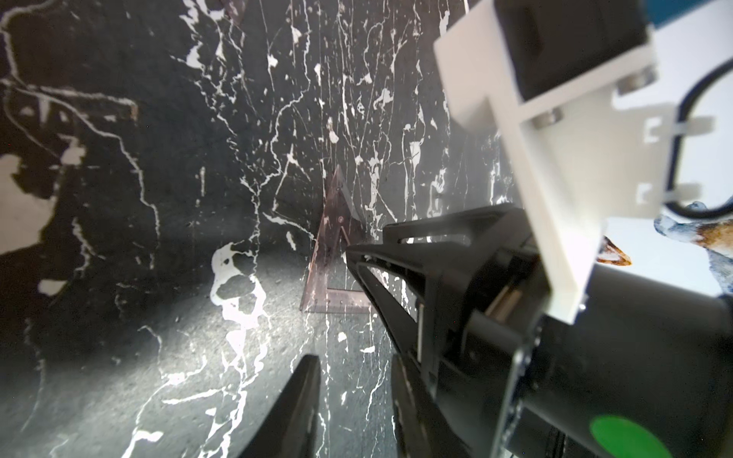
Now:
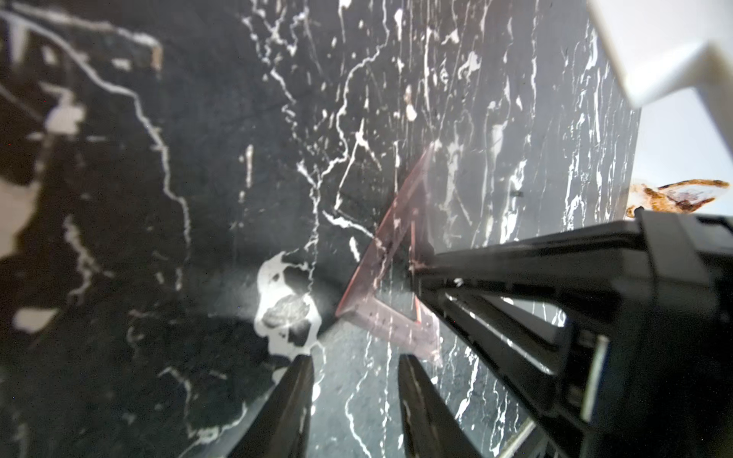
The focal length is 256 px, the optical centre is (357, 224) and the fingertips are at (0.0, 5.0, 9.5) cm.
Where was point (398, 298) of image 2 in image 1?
[332, 279]
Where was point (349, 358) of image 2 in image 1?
[291, 326]
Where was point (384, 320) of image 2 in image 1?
[320, 297]
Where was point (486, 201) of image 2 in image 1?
[410, 202]
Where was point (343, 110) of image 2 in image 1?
[275, 138]
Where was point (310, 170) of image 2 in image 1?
[251, 182]
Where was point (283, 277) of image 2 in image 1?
[232, 261]
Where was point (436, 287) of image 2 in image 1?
[355, 260]
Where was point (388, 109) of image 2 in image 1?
[313, 135]
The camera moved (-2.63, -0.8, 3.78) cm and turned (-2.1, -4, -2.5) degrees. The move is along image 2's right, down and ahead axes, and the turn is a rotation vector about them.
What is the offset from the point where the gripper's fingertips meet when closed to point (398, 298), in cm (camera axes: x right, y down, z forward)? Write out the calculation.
Same point in image 1: (332, 279)
Lens distortion: small
Corrected for the turn = (332, 279) rotated by (2.1, 4, 2.5) degrees = (348, 268)
Parallax in x = 348 - 398 = -50 px
Pixels from centre = 348 - 357 = -9 px
Depth = (focal length · move right - pixels from centre · move ahead) / parallax = (256 · (-2.63) - (-9) · 3.78) / (-50) = (-673.28 - (-34.02)) / (-50) = -639.26 / (-50) = 12.8 cm
Right of the camera ≈ 2.0 cm
Down from the camera ≈ 3.5 cm
Offset = (right, down, depth) - fingertips = (2.0, 3.5, 12.8) - (0.0, 5.0, 9.5) = (2.0, -1.5, 3.3) cm
Is that point where the fingertips would close? no
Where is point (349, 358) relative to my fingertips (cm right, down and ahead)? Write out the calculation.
Same point in image 1: (291, 326)
Lens distortion: small
Corrected for the turn = (291, 326) rotated by (2.1, 4, 2.5) degrees = (306, 311)
Parallax in y = 311 - 358 = -47 px
Pixels from centre = 311 - 224 = 87 px
Depth = (focal length · move down - pixels from centre · move ahead) / parallax = (256 · (-0.8) - 87 · 3.78) / (-47) = (-204.8 - 328.86) / (-47) = -533.66 / (-47) = 11.4 cm
Right of the camera ≈ -0.4 cm
Down from the camera ≈ 5.6 cm
Offset = (right, down, depth) - fingertips = (-0.4, 5.6, 11.4) - (0.0, 5.0, 9.5) = (-0.4, 0.6, 1.9) cm
Is that point where the fingertips would close? maybe
